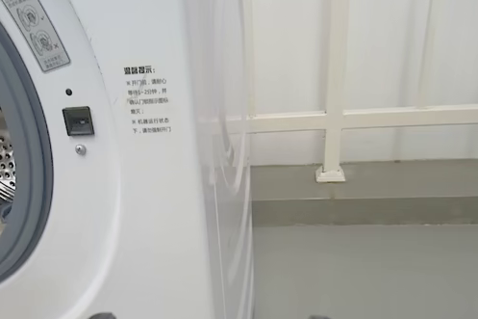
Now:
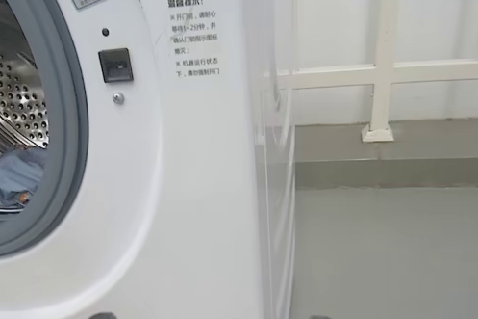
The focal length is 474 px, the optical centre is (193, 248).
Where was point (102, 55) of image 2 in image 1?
[66, 112]
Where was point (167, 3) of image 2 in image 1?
[124, 71]
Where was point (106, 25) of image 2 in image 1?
[69, 86]
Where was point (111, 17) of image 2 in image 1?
[73, 80]
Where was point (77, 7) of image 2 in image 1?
[43, 69]
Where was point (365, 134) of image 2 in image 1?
[319, 175]
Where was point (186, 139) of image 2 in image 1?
[142, 186]
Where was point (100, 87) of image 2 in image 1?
[64, 138]
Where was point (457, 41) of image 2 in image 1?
[400, 90]
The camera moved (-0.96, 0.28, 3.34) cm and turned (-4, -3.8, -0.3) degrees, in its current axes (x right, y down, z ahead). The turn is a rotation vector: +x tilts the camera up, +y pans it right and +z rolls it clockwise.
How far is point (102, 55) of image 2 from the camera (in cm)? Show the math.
Same point in image 1: (66, 112)
Lens distortion: small
Without the rotation = (66, 112) rotated by (4, 3.8, 0.3) degrees = (97, 77)
Shift in y = 77 - 55 = 22 px
Pixels from centre = 77 - 248 = -171 px
Depth = (focal length * move down - pixels from centre * move ahead) / shift = (474 * 0.28 - (-171) * 3.34) / 22 = (132.72 - (-571.14)) / 22 = 703.86 / 22 = 32.0 cm
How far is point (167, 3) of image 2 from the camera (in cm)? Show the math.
Same point in image 1: (124, 71)
Lens distortion: small
Without the rotation = (124, 71) rotated by (4, 3.8, 0.3) degrees = (155, 33)
Shift in y = 33 - 3 = 30 px
Pixels from centre = 33 - 248 = -215 px
Depth = (focal length * move down - pixels from centre * move ahead) / shift = (474 * 0.28 - (-215) * 3.34) / 30 = (132.72 - (-718.1)) / 30 = 850.82 / 30 = 28.4 cm
